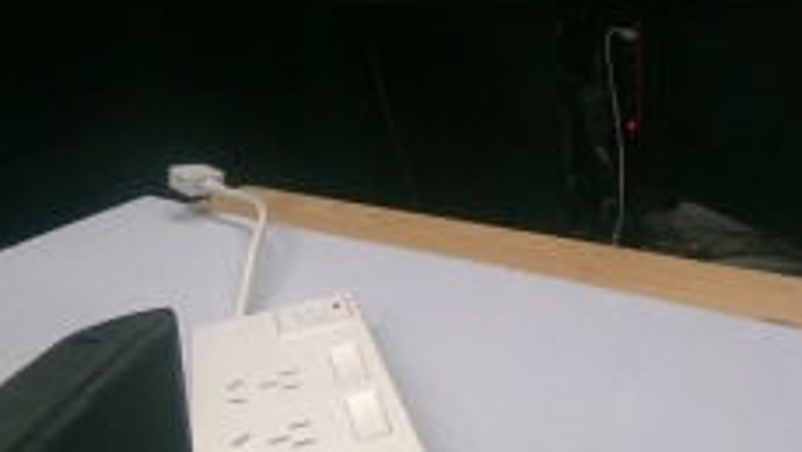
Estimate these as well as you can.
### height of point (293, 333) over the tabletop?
It's 0.026 m up.

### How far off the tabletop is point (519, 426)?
It's 0.000 m up.

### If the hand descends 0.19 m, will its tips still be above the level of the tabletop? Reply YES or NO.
NO

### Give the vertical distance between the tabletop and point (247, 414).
Its height is 0.024 m.

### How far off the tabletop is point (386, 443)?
Its height is 0.024 m.

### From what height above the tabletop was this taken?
It's 0.200 m up.

